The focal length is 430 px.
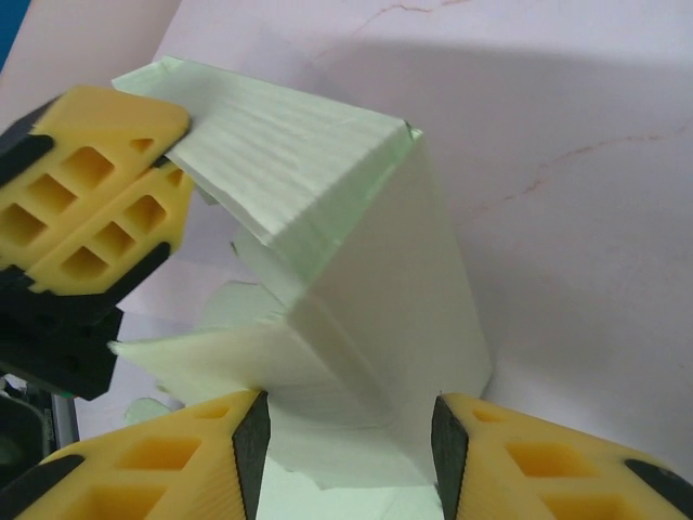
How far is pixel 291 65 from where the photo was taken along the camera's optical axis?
30.3cm

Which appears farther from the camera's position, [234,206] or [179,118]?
[179,118]

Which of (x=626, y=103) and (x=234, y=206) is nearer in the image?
(x=234, y=206)

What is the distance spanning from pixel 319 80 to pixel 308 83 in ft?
0.040

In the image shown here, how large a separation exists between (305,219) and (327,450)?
0.075 m

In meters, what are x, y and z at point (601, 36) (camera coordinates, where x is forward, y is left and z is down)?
(0.157, -0.096, -0.083)

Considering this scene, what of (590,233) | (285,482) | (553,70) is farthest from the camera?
(285,482)

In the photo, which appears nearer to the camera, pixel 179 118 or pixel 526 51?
pixel 179 118

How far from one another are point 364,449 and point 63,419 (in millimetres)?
393

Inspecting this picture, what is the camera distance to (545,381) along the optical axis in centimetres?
13.7

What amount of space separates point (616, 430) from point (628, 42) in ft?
0.431

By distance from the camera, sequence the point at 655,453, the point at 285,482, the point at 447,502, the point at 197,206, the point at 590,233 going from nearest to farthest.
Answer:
the point at 447,502 < the point at 655,453 < the point at 590,233 < the point at 285,482 < the point at 197,206

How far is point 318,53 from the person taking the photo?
284 mm

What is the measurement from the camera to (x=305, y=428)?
11.0 cm

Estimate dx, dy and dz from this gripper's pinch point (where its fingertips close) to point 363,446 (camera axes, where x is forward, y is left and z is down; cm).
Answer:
(1.7, -0.4, 1.5)

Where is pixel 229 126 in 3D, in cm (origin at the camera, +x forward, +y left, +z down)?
(11.3, 3.1, -3.6)

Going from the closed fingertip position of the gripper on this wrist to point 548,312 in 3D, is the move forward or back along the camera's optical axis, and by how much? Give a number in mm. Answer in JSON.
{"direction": "forward", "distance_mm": 49}

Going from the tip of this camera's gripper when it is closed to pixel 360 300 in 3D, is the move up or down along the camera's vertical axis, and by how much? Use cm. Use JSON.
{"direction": "up", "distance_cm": 2.6}

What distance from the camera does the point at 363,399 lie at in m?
0.091

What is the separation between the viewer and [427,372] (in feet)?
0.357

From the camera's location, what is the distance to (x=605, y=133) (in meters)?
0.146

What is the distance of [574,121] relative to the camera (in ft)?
0.508

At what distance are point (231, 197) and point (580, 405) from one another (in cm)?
11.8

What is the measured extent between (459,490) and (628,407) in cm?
7.6

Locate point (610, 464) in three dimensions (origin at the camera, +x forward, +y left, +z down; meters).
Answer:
(0.062, -0.039, 0.030)

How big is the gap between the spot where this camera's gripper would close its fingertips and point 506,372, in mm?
76

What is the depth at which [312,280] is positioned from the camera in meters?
0.075
